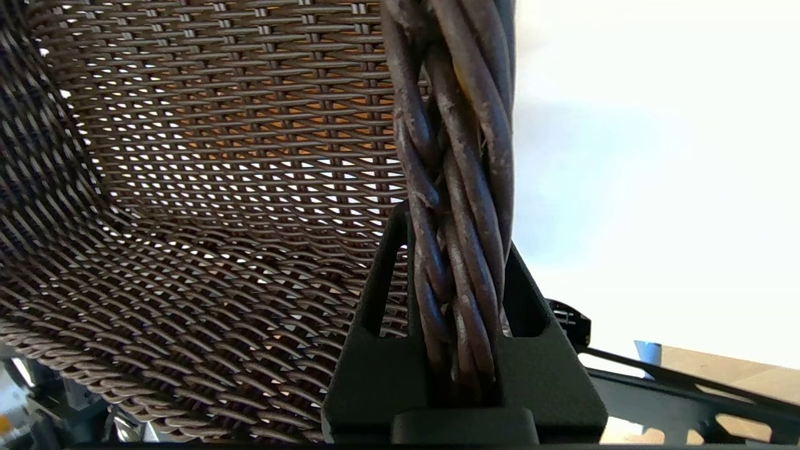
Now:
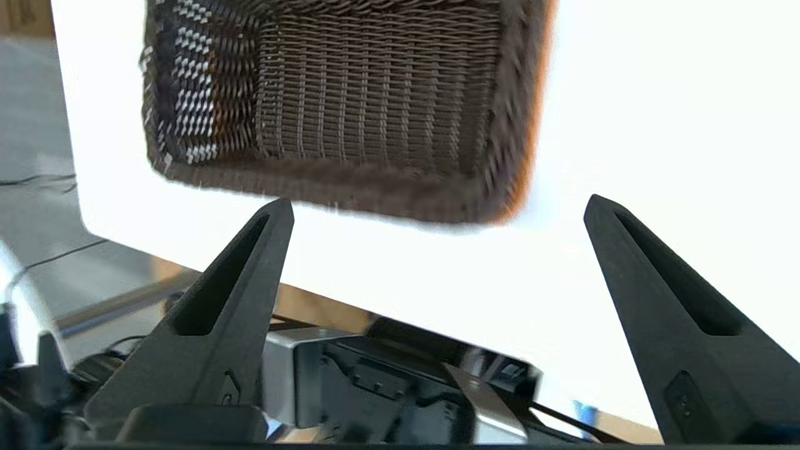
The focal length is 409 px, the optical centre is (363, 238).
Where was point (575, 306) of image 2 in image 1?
[604, 206]
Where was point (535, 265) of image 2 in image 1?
[551, 168]
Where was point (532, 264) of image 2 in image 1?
[548, 167]
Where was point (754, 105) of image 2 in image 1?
out of view
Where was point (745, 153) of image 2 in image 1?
out of view
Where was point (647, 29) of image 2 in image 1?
out of view
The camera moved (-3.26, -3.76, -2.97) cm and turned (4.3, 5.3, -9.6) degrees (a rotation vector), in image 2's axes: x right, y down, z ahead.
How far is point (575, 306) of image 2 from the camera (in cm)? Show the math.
Match in image 1: (604, 206)
Lens distortion: too large to triangulate
Depth ≈ 40.1 cm
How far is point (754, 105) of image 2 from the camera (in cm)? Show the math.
Match in image 1: out of view, so can't triangulate
Depth ≈ 31.6 cm
